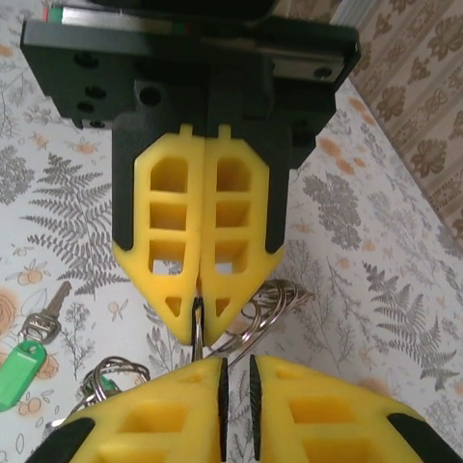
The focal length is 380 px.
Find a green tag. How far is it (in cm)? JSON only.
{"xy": [8, 385], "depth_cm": 25.1}
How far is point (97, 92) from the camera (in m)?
0.12
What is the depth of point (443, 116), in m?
0.62
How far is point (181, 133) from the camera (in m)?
0.11
